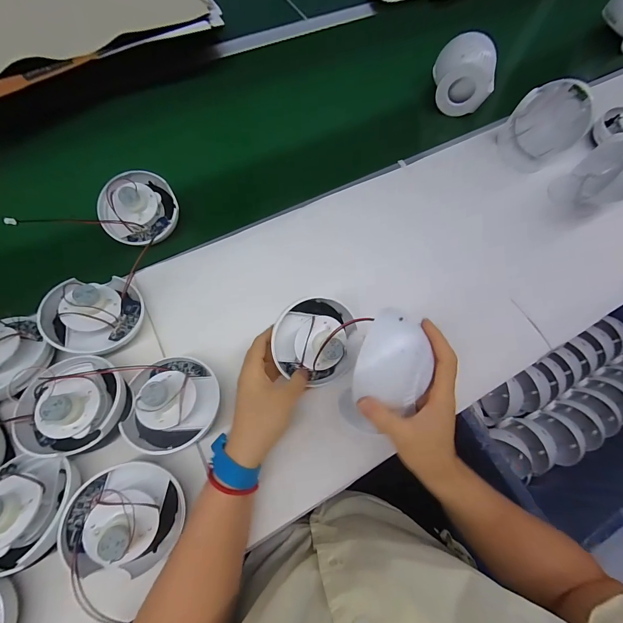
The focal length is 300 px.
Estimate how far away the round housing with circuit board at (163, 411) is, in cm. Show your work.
Edges: (120, 422), (214, 422)
True size ≈ 10.4 cm
Size in pixels = 214 - 120 = 94 px
Depth = focal length * true size / size in pixels = 300 * 10.4 / 94 = 33.2 cm
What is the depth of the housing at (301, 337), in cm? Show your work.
Edges: (313, 297), (313, 386)
True size ≈ 10.8 cm
Size in pixels = 386 - 297 = 89 px
Depth = focal length * true size / size in pixels = 300 * 10.8 / 89 = 36.4 cm
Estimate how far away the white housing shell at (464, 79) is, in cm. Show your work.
Edges: (464, 32), (464, 115)
True size ≈ 15.6 cm
Size in pixels = 115 - 32 = 83 px
Depth = focal length * true size / size in pixels = 300 * 15.6 / 83 = 56.4 cm
